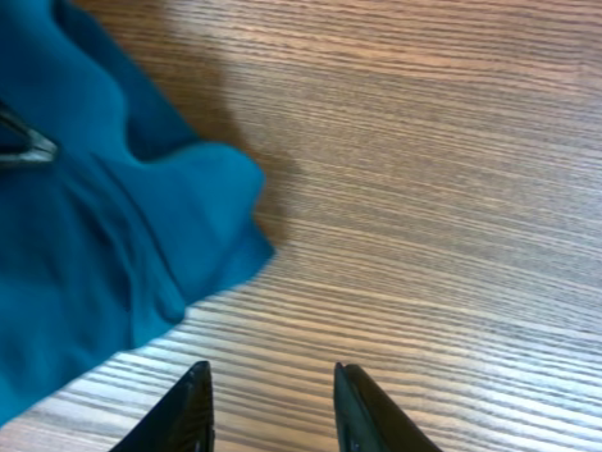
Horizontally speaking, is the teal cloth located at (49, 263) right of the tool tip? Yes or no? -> No
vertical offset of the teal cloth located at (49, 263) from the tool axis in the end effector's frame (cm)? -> Down: 4.5 centimetres
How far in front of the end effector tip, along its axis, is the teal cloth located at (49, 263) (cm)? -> Around 13.5 centimetres
